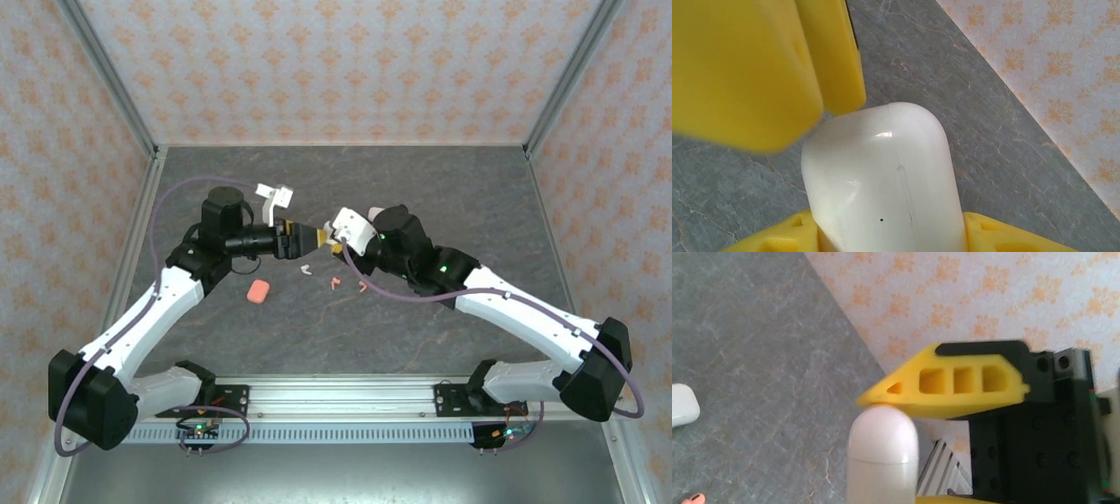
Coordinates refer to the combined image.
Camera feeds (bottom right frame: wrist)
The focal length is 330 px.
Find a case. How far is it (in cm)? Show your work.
Pixel: (882, 477)
Edge pixels: (847, 478), (917, 478)
Span in the image = 917 - 847 = 70 px
True span ≈ 2.1 cm
Distance from the camera = focal length * true span / span in the image = 330 * 2.1 / 70 = 9.9 cm
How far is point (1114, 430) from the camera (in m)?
0.137
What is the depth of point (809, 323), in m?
0.609
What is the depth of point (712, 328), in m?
0.437
